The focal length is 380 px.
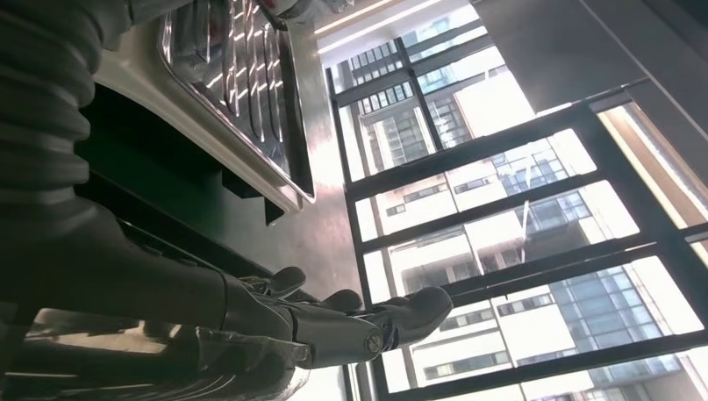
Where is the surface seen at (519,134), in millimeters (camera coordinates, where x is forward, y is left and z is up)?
(3187, -1390, 553)

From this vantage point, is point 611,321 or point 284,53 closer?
point 284,53

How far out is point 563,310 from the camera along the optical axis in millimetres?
2473

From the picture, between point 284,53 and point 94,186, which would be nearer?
point 94,186

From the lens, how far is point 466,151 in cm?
332.4

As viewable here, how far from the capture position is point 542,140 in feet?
10.219

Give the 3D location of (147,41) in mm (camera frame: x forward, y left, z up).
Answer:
(228, 127, 98)

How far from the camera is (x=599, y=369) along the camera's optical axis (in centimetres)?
226.6

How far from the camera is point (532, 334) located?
8.116 ft

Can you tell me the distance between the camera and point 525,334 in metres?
2.497

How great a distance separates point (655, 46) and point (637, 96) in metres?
0.374

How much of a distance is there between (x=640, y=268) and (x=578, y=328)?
54.9 cm

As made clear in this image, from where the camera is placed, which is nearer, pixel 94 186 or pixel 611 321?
pixel 94 186

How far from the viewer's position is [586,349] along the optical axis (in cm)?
231.9

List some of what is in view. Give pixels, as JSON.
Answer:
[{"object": "scale tray", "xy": [240, 83]}]

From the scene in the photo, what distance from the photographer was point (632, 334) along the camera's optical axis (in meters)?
2.258

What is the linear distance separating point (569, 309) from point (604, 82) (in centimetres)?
182.4

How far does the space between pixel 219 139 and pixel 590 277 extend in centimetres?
280.9
